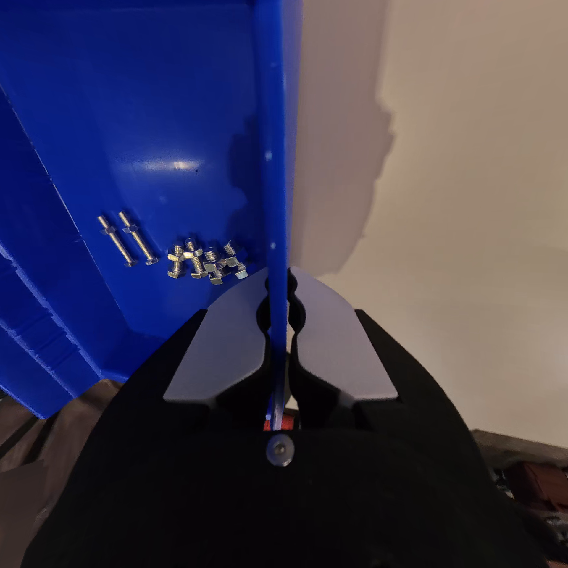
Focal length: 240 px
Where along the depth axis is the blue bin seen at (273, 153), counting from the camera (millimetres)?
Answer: 62
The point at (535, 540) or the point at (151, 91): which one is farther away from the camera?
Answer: point at (535, 540)
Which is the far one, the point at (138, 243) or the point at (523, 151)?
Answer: point at (138, 243)
